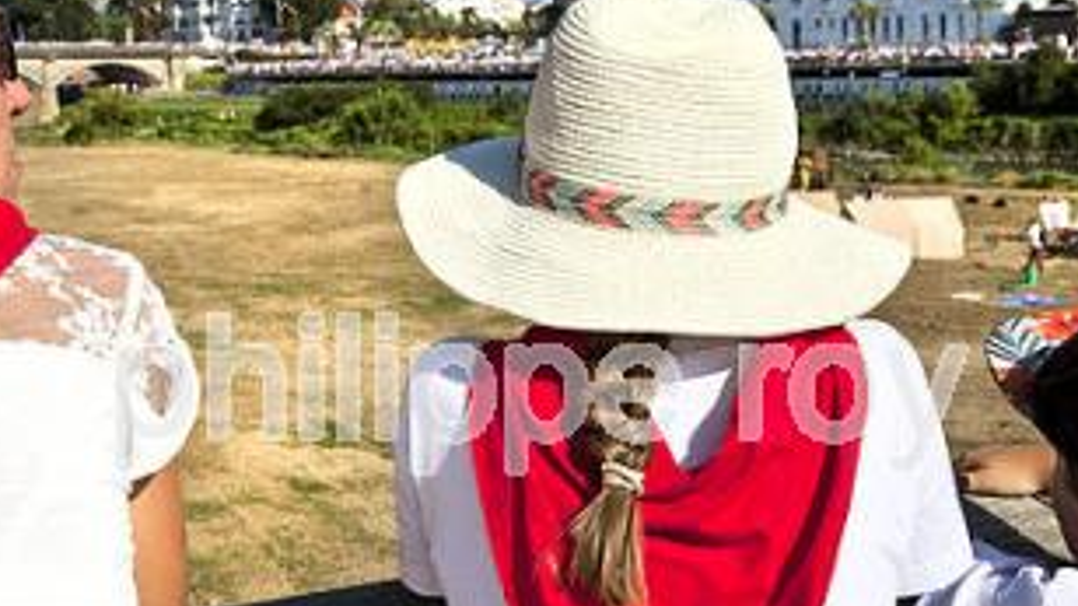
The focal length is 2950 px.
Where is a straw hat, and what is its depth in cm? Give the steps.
Position in the image: (649, 187)
Endpoints: (407, 169), (908, 253)
Size in the image = √((908 - 407)² + (253 - 169)²) = 508 px
Physical size ≈ 37.4 cm
Depth = focal length × physical size / size in the image = 2950 × 37.4 / 508 = 217.2 cm
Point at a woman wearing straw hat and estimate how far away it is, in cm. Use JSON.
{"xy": [670, 520], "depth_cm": 206.6}
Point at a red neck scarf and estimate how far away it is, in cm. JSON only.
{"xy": [698, 583], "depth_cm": 207.3}
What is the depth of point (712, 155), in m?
2.16
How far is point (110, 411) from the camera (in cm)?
188.7
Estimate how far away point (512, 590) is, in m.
2.11
